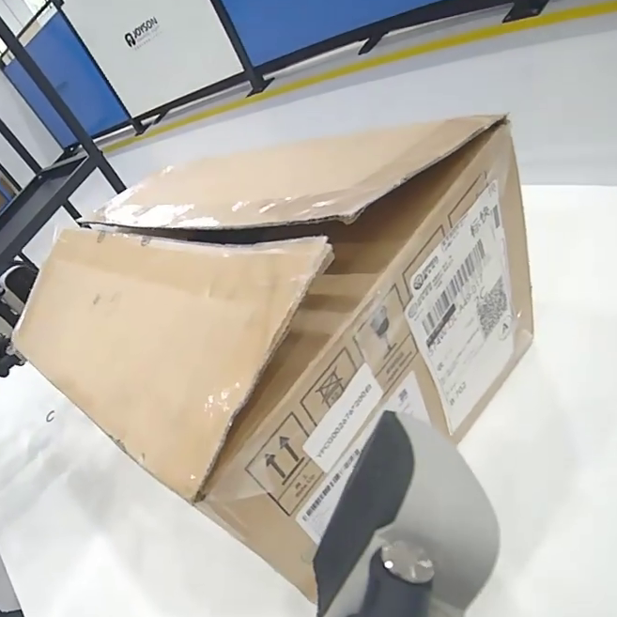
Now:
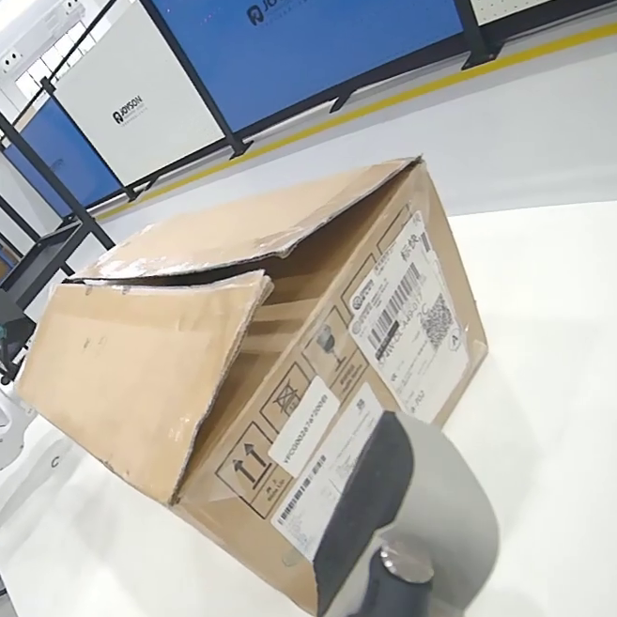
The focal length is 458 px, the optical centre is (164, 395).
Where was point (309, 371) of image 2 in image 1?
[357, 357]
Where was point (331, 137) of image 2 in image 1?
[360, 82]
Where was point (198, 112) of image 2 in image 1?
[218, 40]
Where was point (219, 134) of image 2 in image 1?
[238, 67]
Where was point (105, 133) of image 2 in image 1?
[115, 57]
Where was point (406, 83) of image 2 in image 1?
[442, 30]
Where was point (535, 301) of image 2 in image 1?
[592, 292]
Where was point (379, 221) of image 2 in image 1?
[454, 188]
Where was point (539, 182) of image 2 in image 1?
[572, 153]
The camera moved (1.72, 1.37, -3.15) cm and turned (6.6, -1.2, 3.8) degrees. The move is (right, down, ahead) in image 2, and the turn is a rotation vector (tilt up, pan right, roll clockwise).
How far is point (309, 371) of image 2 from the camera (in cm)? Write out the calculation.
Match in image 1: (357, 357)
Lens distortion: small
Corrected for the turn = (357, 357) rotated by (-6.6, 1.2, -3.8) degrees = (366, 397)
Disparity in x = 366 - 309 = 57 px
Pixels from centre = 366 - 164 = 202 px
Depth = (focal length * move right - pixels from centre * move ahead) / disparity = (458 * 1.72 - 202 * (-3.15)) / 57 = (787.76 - (-636.3)) / 57 = 1424.06 / 57 = 25.0 cm
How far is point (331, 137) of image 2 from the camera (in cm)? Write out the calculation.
Match in image 1: (360, 82)
Lens distortion: too large to triangulate
Estimated depth ≈ 226.5 cm
